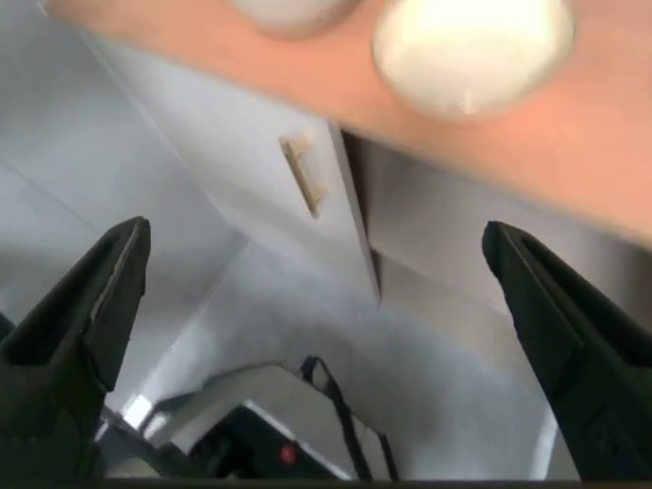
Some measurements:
**Work out how far the shallow bowl at (473, 46) is from the camera's viewpoint. Use millimeters.**
Approximately 361 millimeters.

**Range to pixel (480, 276) in millimeters?**
Approximately 670 millimeters.

**If you stretched a string from the shallow bowl at (473, 46) straight to pixel (391, 368), how long would it be in millimeters?**
Approximately 793 millimeters.

**pixel (386, 376) vs pixel (567, 42), which is further away**
Pixel (386, 376).

